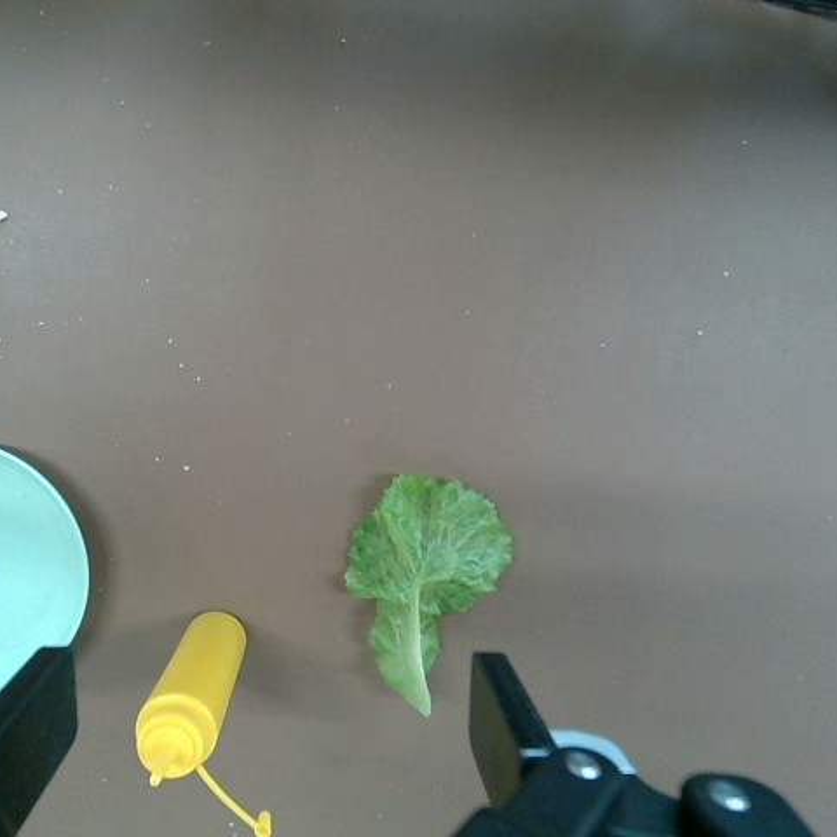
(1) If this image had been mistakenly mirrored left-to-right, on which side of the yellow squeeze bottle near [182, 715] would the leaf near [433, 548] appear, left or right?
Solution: left
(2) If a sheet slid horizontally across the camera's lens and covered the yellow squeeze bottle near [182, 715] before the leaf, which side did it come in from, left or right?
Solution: left
